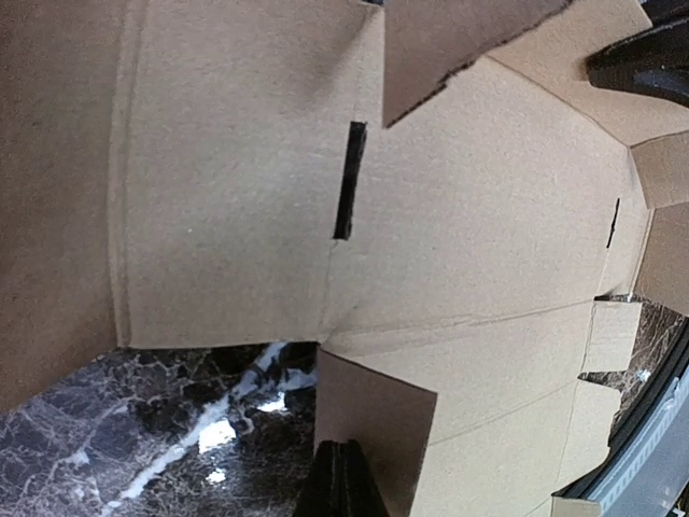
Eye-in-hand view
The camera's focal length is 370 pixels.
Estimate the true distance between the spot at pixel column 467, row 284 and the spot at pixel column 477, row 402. About 2 inches
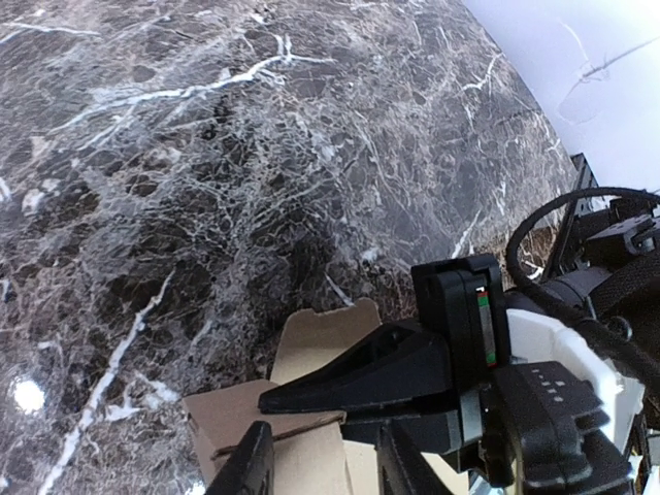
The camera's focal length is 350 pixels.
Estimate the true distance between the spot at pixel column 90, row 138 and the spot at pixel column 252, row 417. About 7 inches
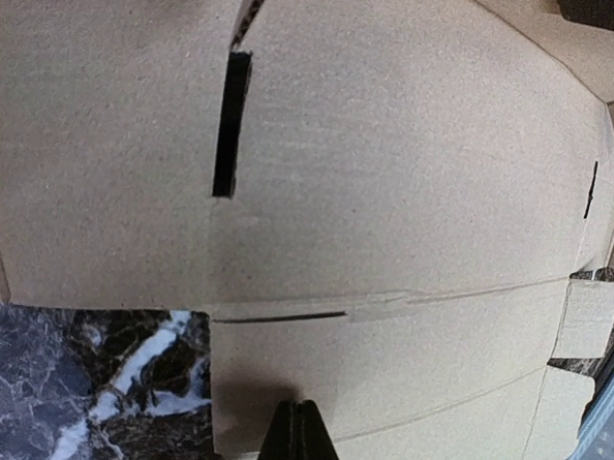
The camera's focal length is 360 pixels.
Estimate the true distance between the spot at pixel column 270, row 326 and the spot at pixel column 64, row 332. About 2 inches
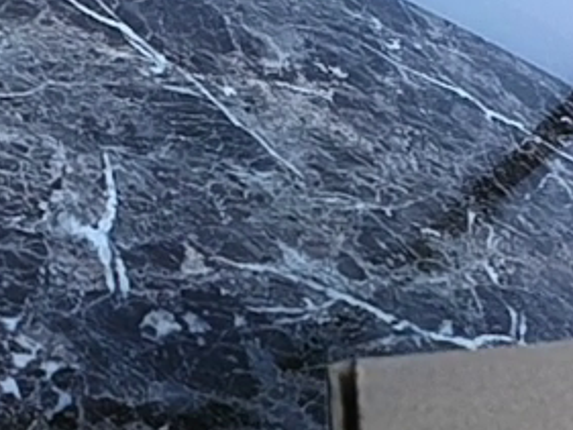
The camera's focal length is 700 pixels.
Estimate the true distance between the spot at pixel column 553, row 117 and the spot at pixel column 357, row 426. About 26 inches
